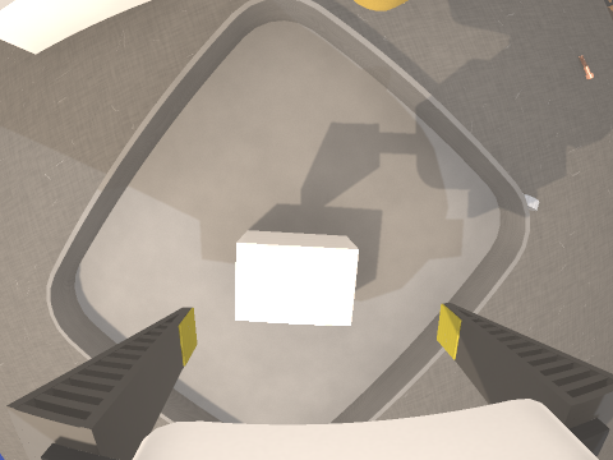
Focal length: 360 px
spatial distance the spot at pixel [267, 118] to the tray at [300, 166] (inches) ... 1.5
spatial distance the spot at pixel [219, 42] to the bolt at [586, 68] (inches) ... 11.5
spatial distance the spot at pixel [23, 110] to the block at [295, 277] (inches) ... 9.9
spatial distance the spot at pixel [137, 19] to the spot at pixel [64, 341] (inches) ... 10.2
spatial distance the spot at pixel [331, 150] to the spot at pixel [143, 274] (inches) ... 6.0
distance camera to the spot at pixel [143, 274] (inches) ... 9.1
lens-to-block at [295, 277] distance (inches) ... 7.3
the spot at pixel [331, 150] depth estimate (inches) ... 8.8
